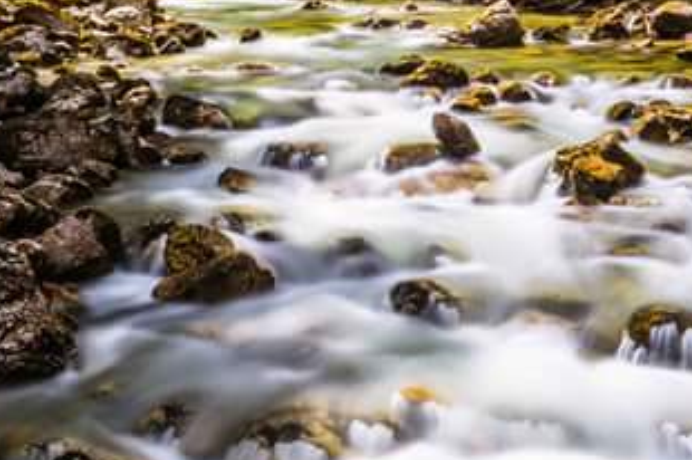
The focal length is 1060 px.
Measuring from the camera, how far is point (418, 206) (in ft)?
29.3

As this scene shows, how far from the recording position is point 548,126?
10.6m

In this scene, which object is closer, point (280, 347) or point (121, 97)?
point (280, 347)

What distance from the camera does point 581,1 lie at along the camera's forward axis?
1691cm

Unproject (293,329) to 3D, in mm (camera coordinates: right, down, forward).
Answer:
(-334, 652, 7054)

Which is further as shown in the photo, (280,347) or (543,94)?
(543,94)

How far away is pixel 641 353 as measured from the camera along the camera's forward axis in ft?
20.4

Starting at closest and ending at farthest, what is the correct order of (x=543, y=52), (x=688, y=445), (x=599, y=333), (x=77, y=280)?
(x=688, y=445)
(x=599, y=333)
(x=77, y=280)
(x=543, y=52)

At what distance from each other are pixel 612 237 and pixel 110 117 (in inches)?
203

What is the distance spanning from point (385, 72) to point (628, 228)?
5962mm

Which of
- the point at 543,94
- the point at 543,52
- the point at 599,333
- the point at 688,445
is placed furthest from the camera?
the point at 543,52

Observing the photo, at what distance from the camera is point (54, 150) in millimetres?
9504

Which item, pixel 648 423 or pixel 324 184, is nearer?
pixel 648 423

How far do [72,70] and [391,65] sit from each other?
3.78 m

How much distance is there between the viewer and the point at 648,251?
7.42 metres

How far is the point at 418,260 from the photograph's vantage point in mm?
7938

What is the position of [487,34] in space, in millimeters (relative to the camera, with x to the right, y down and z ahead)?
(1982, -2724, 14538)

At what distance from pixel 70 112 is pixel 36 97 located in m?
0.53

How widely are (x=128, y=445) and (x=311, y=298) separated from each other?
6.30 feet

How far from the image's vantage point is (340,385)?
247 inches

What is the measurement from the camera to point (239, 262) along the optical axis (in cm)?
765

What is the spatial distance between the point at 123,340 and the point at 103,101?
176 inches

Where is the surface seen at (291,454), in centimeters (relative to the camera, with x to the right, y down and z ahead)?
(-28, 119, 568)
